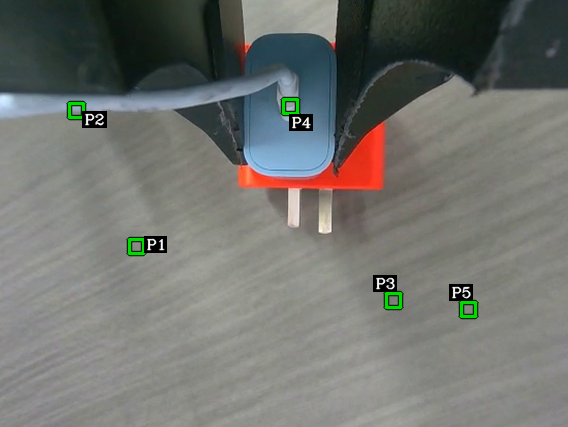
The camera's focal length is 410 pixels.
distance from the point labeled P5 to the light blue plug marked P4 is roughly 15 cm
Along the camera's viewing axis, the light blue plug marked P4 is 11 cm out.
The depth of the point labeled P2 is 27 cm.
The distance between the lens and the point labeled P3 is 21 cm.
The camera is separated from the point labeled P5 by 20 cm.
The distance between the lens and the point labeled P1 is 25 cm.
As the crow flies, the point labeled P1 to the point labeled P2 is 10 cm.
